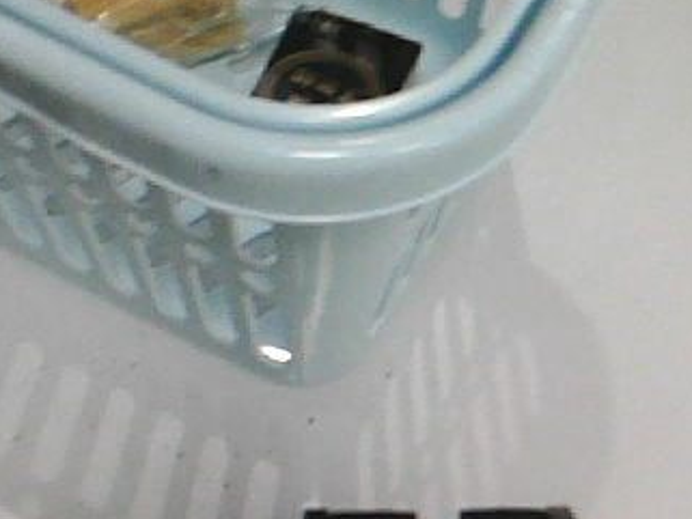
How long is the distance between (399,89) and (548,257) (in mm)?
90

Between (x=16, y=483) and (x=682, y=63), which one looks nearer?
(x=16, y=483)

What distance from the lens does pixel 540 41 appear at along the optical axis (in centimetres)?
22.8

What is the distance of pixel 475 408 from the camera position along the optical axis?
1.264ft

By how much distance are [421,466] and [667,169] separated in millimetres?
173

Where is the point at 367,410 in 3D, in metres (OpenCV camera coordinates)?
(0.008, 0.055, 0.383)

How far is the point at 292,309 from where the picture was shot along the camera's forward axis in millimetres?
313

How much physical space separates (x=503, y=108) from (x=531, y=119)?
0.017 metres

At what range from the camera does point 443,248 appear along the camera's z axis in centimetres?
42.0

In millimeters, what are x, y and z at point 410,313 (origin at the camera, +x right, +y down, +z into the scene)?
(25, 21, 405)

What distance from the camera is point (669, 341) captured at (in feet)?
1.322

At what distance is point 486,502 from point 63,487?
0.474ft

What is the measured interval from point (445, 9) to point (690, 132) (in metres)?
0.119

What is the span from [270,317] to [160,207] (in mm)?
57

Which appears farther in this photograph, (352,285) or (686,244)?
(686,244)

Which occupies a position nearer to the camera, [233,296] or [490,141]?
[490,141]

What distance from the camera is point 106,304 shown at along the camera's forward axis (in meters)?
0.399

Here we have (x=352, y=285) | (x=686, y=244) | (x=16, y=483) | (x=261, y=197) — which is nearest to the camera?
(x=261, y=197)

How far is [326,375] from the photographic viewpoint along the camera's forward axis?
1.237 feet

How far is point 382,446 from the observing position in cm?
37.7

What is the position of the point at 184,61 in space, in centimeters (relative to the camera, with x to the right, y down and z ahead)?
(-6.6, -8.2, 45.1)

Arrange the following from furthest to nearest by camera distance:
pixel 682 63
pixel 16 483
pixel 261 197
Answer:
pixel 682 63 > pixel 16 483 > pixel 261 197

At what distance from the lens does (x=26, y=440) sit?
0.373m
